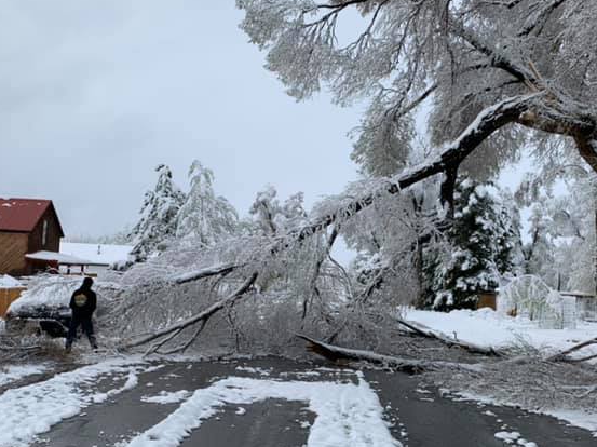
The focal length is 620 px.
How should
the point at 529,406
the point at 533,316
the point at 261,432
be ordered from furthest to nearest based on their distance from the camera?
the point at 533,316 → the point at 529,406 → the point at 261,432

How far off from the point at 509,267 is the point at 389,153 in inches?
964

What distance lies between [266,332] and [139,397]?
5052 mm

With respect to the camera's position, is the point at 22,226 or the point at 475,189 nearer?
the point at 475,189

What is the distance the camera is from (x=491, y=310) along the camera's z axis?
29649 millimetres

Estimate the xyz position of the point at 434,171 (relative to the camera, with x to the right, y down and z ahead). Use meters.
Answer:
(2.52, -0.97, 11.49)

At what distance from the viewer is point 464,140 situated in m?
11.0

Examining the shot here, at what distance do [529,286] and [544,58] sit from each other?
14231 millimetres

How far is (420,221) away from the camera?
1278 cm

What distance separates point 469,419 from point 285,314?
18.6 feet

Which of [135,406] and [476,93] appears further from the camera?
[476,93]

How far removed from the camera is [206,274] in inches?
449

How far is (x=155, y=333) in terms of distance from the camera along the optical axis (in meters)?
11.6

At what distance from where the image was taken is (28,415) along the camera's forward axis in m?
6.08

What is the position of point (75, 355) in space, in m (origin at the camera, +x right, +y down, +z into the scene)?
(-3.80, 2.25, 10.48)

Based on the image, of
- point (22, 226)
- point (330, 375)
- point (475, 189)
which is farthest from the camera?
point (22, 226)

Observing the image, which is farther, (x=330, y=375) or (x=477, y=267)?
(x=477, y=267)

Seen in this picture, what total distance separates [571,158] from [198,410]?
1286 cm

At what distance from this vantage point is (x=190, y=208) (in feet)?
115

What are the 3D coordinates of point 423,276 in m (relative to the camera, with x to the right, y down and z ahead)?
(7.35, 3.15, 36.16)

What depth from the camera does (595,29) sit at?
830 centimetres

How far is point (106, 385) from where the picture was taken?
8.04 m

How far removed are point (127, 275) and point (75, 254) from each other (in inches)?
1967
